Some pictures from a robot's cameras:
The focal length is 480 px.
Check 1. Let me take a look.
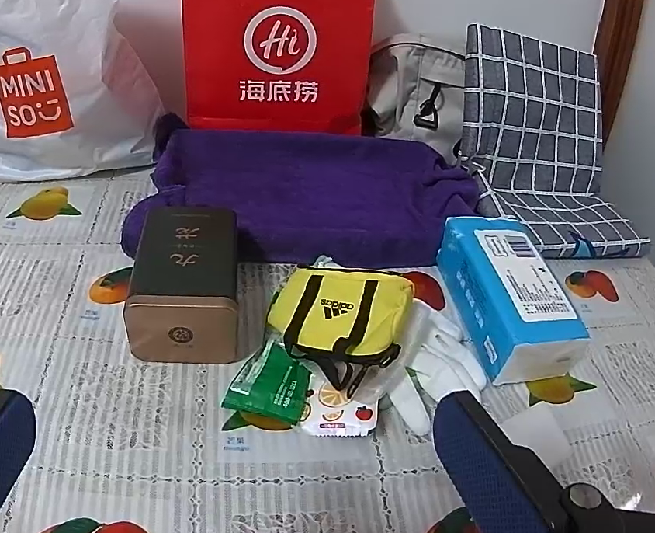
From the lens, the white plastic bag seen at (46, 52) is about 38.2 cm away.
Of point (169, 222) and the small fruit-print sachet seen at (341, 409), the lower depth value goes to the small fruit-print sachet seen at (341, 409).
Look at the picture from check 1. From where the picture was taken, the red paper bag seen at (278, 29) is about 50.9 cm away.
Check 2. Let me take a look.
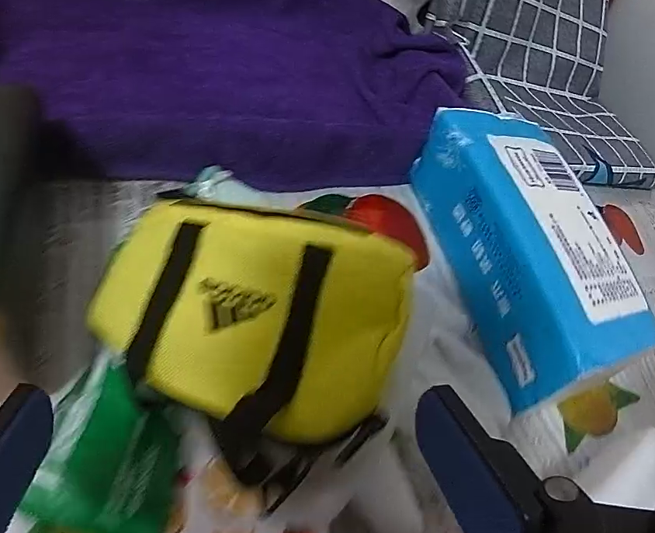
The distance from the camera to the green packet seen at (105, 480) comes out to 14.0 cm.
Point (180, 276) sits 15.7 cm from the camera.
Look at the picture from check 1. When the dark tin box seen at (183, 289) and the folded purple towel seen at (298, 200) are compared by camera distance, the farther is the folded purple towel.
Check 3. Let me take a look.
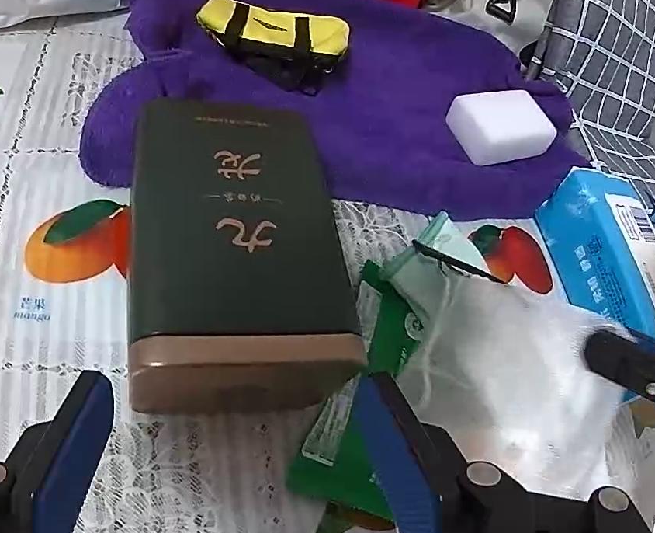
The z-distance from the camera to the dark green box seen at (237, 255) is 16.0 cm.
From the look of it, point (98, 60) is 27.4 cm from the camera.
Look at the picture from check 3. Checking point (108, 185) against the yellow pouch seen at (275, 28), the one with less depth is point (108, 185).
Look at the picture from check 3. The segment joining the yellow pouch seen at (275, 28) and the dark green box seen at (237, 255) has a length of 23.3 cm.
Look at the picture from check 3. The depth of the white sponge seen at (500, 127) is 33.1 cm.
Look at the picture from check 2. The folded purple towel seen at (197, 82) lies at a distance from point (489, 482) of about 28.7 cm.
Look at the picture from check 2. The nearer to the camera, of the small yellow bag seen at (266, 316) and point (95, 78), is the small yellow bag seen at (266, 316).
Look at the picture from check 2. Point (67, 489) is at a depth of 13.3 cm.
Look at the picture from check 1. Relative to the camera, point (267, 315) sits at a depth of 40.6 cm.
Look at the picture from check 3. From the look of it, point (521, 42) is 44.1 cm from the camera.
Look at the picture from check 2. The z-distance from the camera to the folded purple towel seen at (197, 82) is 28.8 cm.
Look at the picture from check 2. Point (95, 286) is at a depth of 19.1 cm.
